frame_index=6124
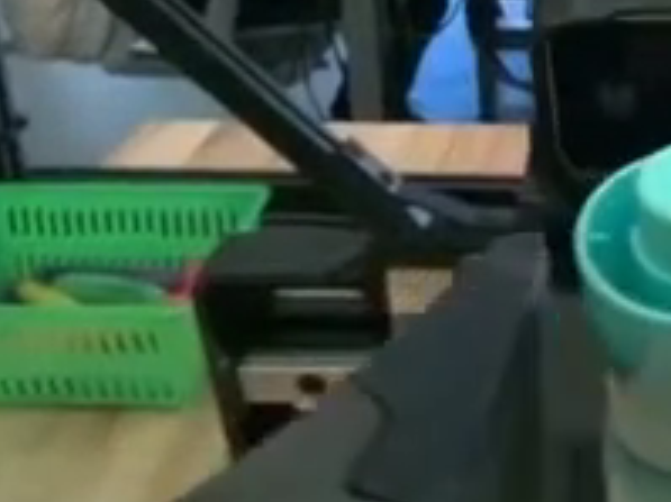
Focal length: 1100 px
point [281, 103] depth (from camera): 56.2 cm
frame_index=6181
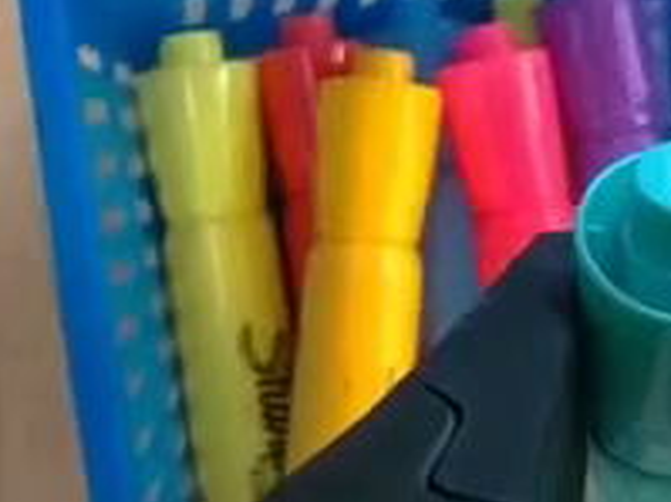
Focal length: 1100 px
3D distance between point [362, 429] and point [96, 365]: 7.3 cm
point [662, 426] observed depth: 9.0 cm
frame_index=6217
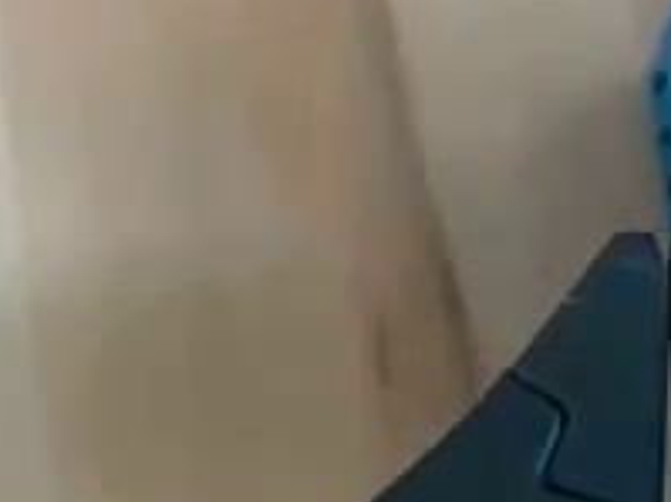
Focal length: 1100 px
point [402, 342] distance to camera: 15.8 cm
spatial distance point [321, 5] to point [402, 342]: 4.9 cm
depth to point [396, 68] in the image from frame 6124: 168.4 cm
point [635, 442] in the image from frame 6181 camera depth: 9.3 cm
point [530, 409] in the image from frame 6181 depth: 7.0 cm
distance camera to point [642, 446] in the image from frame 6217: 6.5 cm
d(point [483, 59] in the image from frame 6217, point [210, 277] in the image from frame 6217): 4.8 cm
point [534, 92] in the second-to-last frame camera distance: 16.0 cm
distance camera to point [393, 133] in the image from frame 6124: 72.5 cm
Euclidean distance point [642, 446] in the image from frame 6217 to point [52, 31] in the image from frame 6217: 11.5 cm
